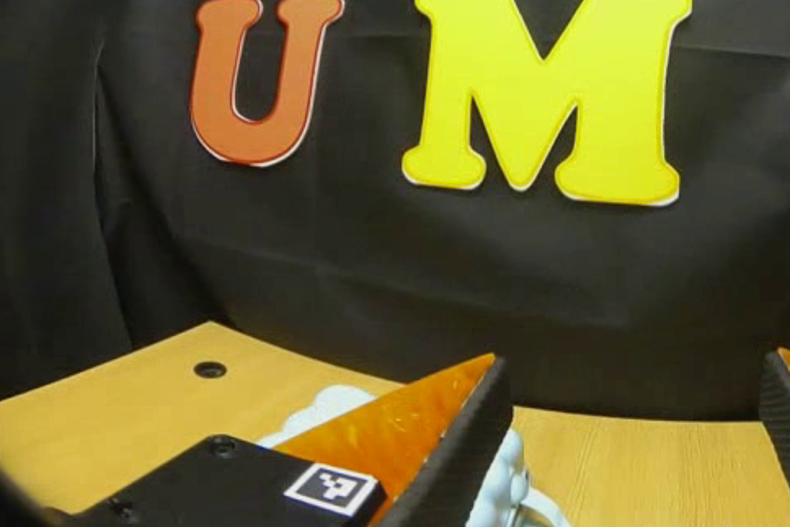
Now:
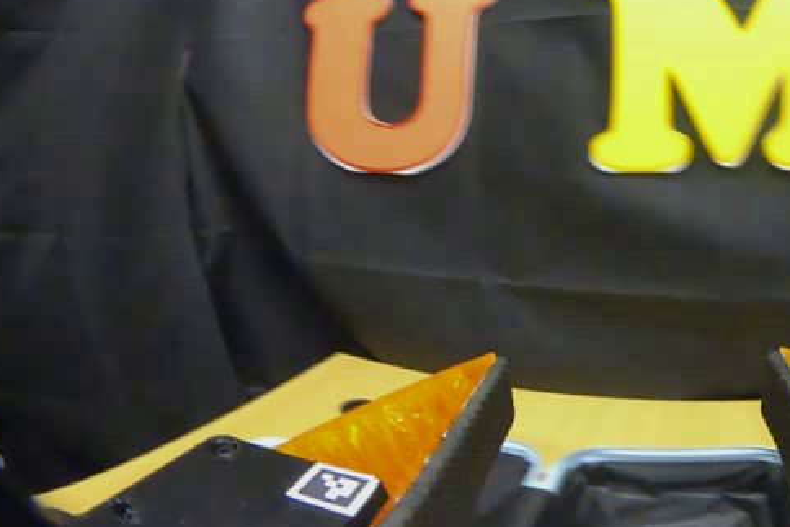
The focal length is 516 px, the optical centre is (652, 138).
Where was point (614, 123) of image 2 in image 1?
[423, 138]
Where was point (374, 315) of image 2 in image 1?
[236, 291]
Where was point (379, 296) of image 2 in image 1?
[239, 275]
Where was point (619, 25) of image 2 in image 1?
[435, 47]
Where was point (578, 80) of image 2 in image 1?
[399, 96]
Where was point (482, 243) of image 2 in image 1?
[314, 238]
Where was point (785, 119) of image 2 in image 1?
[576, 149]
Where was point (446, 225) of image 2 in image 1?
[288, 219]
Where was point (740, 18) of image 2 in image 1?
[542, 48]
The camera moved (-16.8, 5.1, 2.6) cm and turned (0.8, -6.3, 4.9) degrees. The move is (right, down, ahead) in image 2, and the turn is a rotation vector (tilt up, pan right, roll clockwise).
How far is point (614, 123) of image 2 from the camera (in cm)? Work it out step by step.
In image 1: (423, 138)
Lens distortion: too large to triangulate
Estimated depth: about 58.0 cm
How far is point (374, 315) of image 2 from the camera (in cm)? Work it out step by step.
In image 1: (236, 291)
Lens distortion: too large to triangulate
Estimated depth: about 62.3 cm
